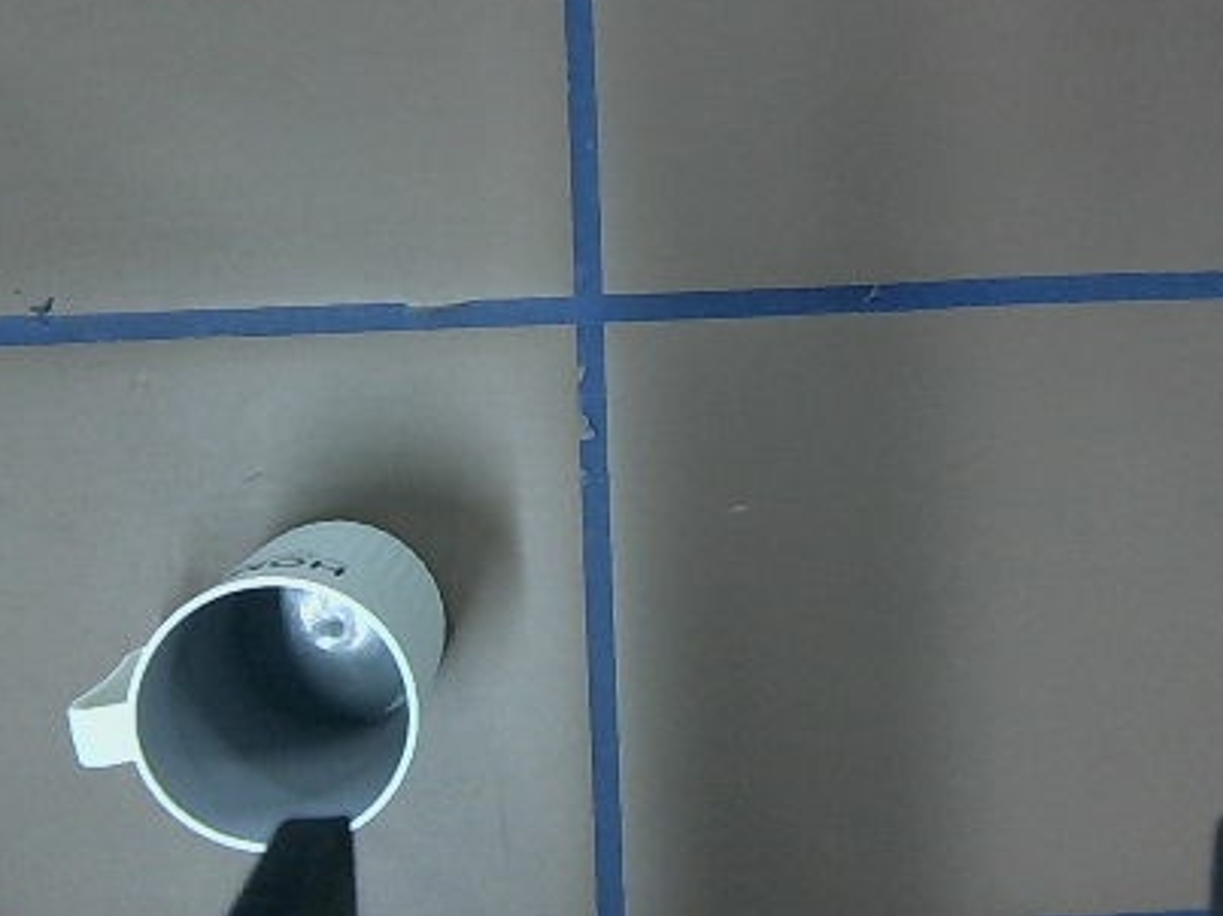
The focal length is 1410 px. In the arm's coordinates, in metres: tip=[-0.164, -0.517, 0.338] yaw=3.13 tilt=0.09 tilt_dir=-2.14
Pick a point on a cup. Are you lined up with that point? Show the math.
Cup: pixel (268, 708)
Going straight down, the gripper lands at: (662, 475)
Gap right in the image ≈ -0.140 m
Gap up in the image ≈ -0.078 m
Image right, in the arm's axes = (cos(yaw), sin(yaw)) = (cos(3.13), sin(3.13)) = (-1.000, 0.012)
Image up, in the arm's axes = (-sin(yaw), cos(yaw)) = (-0.012, -1.000)
Move = gap right · image right + gap up · image up = -0.140 · (-1.000, 0.012) + (-0.078) · (-0.012, -1.000) = (0.141, 0.076) m
Target = tip + move = (-0.164, -0.517) + (0.141, 0.076) = (-0.023, -0.441) m
Length of the move = √(0.141² + 0.076²) = 0.160 m
Lined up (within 0.02 m)? 0.160 ≥ 0.02, so no
